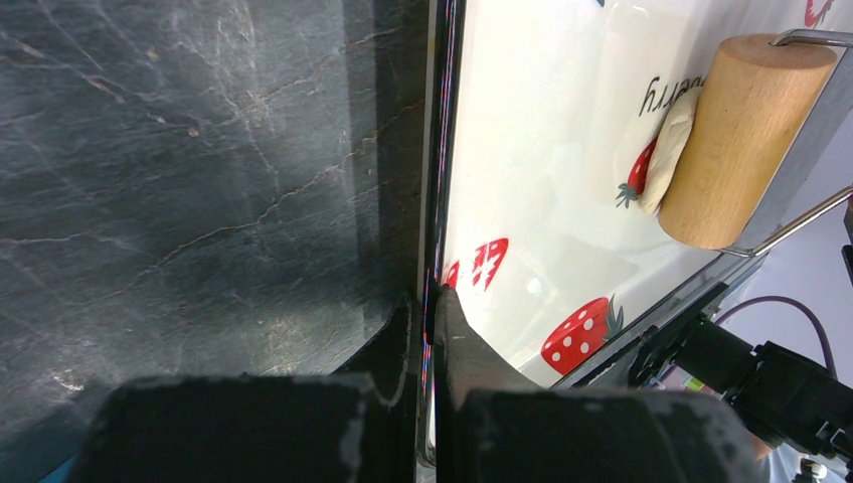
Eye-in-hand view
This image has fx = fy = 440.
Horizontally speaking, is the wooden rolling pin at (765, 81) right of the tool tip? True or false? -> True.
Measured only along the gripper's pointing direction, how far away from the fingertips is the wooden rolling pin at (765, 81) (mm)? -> I'd say 72 mm.
